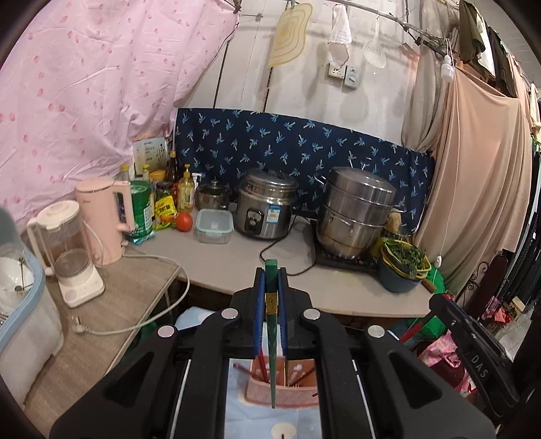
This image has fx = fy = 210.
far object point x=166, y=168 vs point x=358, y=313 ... point x=166, y=168
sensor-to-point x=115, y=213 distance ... 0.495 m
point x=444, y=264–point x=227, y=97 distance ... 1.706 m
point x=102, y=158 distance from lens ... 0.554 m
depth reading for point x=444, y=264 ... 1.005 m
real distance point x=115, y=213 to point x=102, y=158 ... 0.264 m
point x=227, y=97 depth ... 1.004 m
